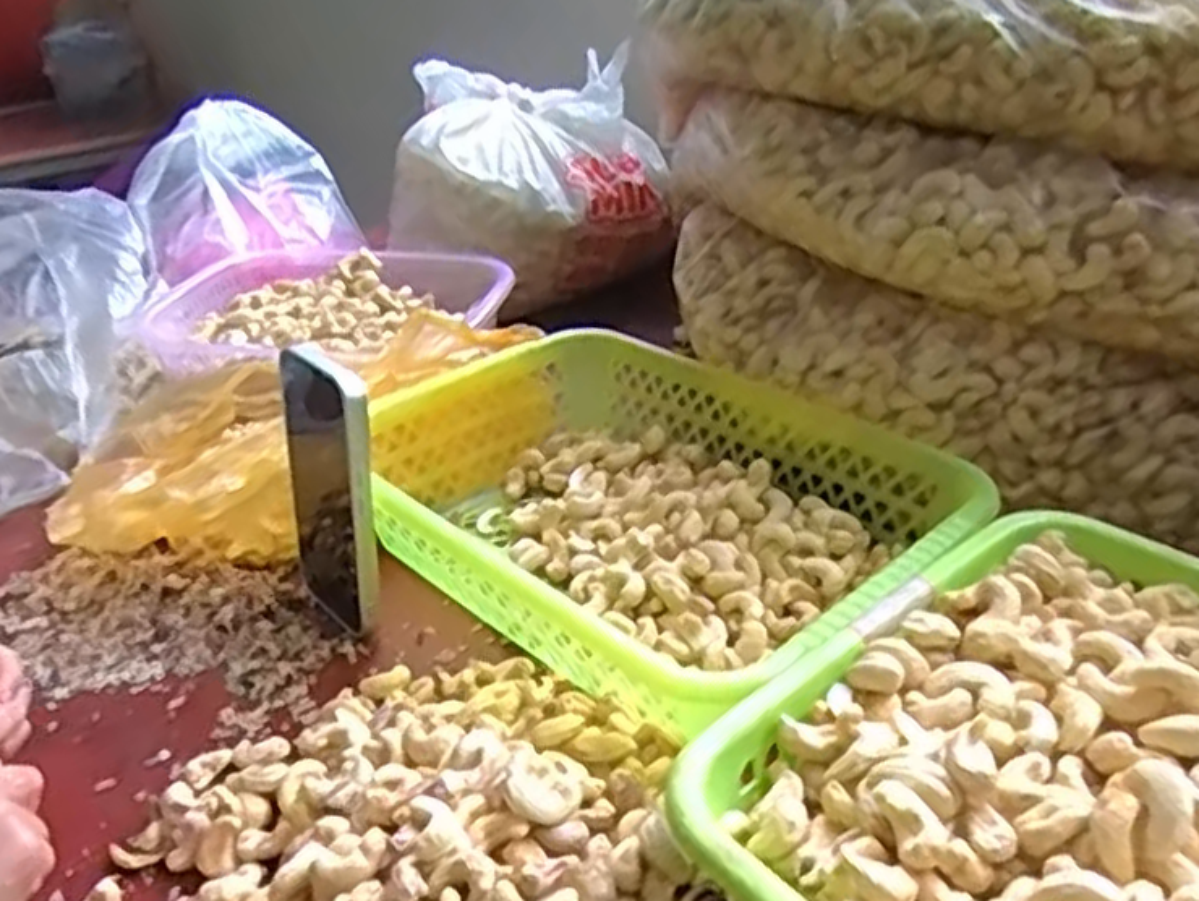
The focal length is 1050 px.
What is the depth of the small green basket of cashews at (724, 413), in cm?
58.2
